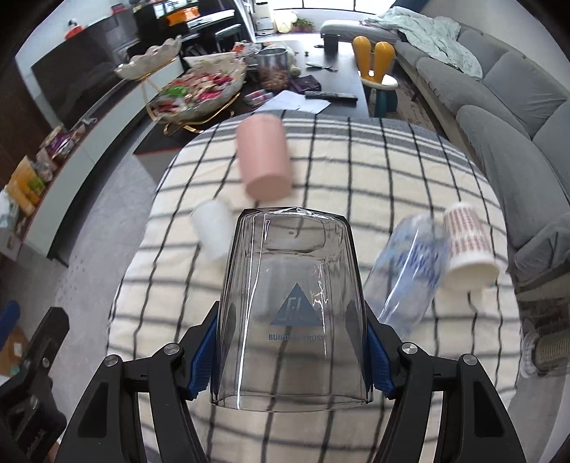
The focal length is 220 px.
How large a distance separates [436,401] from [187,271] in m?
0.334

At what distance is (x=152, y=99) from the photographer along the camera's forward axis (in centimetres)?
138.1

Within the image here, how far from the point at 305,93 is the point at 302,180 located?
0.446 m

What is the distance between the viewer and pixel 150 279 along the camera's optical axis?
251 mm

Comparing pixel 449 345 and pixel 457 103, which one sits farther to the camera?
pixel 457 103

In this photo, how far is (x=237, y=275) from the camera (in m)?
0.093

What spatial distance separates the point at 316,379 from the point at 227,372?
0.116 ft

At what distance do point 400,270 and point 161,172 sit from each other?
28.08 inches

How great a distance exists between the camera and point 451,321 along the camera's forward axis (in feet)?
0.629

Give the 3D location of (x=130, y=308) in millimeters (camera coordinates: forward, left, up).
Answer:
(233, 206, -98)

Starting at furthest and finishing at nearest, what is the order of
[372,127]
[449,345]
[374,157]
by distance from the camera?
[372,127], [374,157], [449,345]

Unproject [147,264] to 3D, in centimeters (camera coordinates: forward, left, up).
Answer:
(26.3, 18.9, -4.1)

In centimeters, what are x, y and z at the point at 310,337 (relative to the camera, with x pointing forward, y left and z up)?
(8.1, -1.0, -4.2)

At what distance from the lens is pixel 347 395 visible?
69mm

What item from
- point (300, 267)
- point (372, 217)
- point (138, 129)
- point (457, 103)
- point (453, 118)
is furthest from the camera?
point (138, 129)

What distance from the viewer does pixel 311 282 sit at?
0.091 m

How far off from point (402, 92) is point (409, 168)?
1.674 m

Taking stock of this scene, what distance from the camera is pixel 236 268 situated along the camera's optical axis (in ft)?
0.310

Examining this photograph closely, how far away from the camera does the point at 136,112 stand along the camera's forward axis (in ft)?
4.137

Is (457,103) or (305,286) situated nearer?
(305,286)

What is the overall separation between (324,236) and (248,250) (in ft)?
0.115

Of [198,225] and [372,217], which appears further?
[372,217]

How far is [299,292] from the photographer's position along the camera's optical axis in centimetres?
8.9
